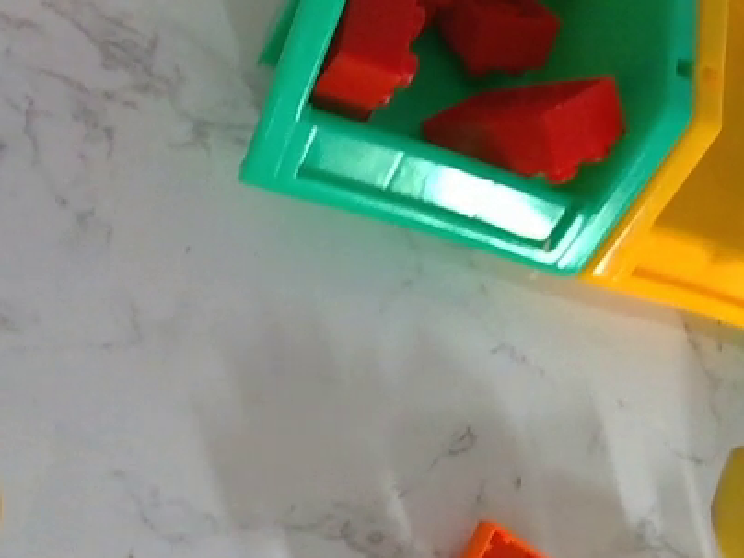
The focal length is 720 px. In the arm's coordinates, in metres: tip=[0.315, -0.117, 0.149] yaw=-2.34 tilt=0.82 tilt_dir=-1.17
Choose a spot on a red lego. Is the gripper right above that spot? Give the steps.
Red lego: pixel (494, 26)
Going straight down, the gripper lands at: (181, 442)
Error right in the image ≈ 0.094 m
Error up in the image ≈ 0.143 m
Image right, in the arm's axes = (cos(yaw), sin(yaw)) = (cos(-2.34), sin(-2.34)) = (-0.696, -0.718)
Image up, in the arm's axes = (-sin(yaw), cos(yaw)) = (0.718, -0.696)
Move = error right * image right + error up * image up = 0.094 * (-0.696, -0.718) + 0.143 * (0.718, -0.696) = (0.037, -0.167) m
Goal = tip + move = (0.315, -0.117) + (0.037, -0.167) = (0.352, -0.284) m
Length of the move = sqrt(0.037^2 + (-0.167)^2) = 0.171 m
Lined up (within 0.02 m)? 0.171 >= 0.02, so no
